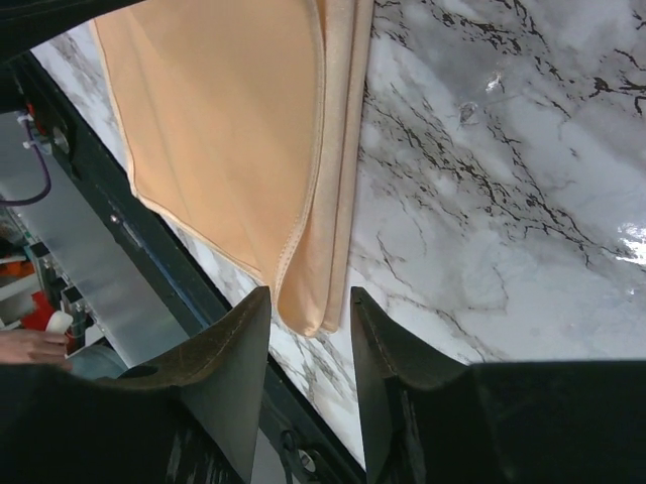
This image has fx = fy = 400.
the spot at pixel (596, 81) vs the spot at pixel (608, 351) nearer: the spot at pixel (596, 81)
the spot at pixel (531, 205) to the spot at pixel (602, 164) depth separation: 2.1 cm
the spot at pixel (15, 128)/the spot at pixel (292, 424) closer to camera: the spot at pixel (292, 424)
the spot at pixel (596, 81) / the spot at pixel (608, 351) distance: 10.4 cm
